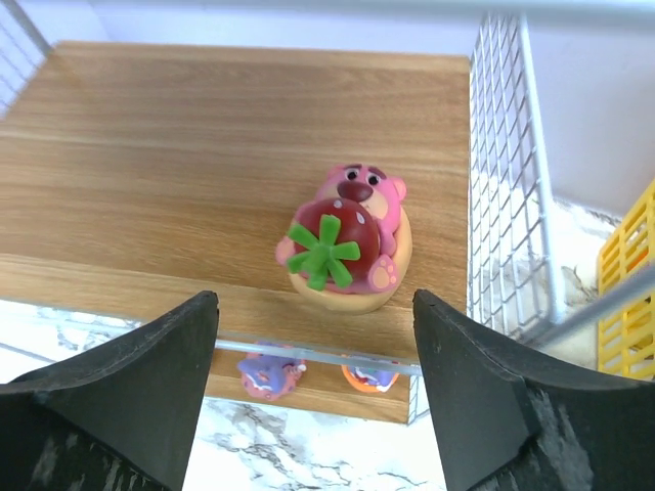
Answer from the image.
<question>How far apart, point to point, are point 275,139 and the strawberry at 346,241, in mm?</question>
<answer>Roughly 113mm.</answer>
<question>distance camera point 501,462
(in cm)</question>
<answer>About 7.3cm.</answer>
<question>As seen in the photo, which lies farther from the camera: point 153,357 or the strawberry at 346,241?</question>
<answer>My answer is the strawberry at 346,241.</answer>
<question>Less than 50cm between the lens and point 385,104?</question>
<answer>Yes.</answer>
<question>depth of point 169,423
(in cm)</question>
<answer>About 10.4cm.</answer>
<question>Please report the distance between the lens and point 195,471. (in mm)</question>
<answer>Depth: 375mm.</answer>
